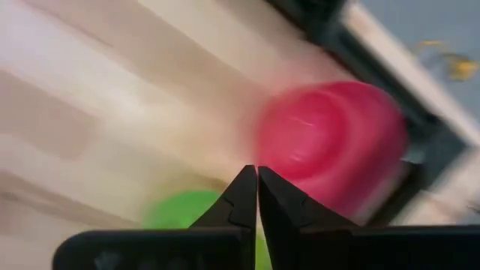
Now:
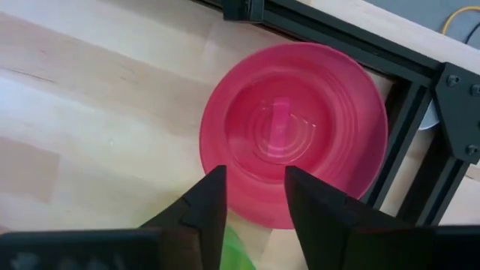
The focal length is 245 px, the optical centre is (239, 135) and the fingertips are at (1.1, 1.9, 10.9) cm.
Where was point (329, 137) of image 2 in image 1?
[339, 151]
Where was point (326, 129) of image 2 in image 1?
[339, 144]
